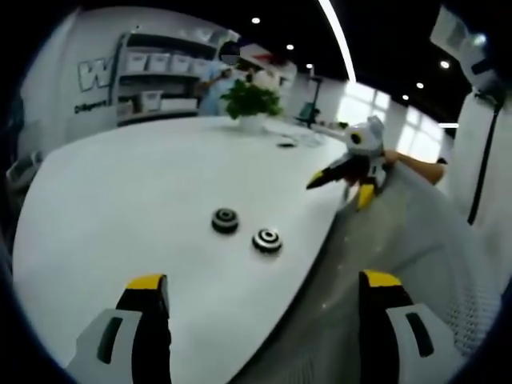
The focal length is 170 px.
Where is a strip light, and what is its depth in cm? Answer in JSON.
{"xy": [349, 64], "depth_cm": 270.0}
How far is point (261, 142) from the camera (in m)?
0.777
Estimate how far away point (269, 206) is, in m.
0.341
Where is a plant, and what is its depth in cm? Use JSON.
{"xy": [248, 99], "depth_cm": 80.4}
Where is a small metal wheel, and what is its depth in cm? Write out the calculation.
Location: (225, 220)
Opposite edges: (212, 216), (238, 225)
Span in pixels = sqrt((238 - 212)^2 + (225 - 216)^2) = 28 px
Real span: about 4.2 cm
Depth = focal length * real span / span in pixels = 170 * 4.2 / 28 = 25.5 cm
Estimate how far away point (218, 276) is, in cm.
18.8
